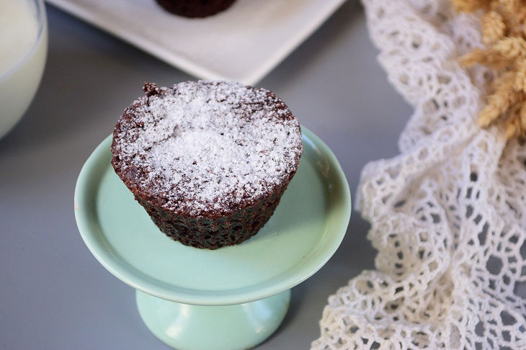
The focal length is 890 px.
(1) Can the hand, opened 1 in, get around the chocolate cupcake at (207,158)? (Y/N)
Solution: N.
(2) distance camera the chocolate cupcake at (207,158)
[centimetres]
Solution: Estimated at 32.5 cm.
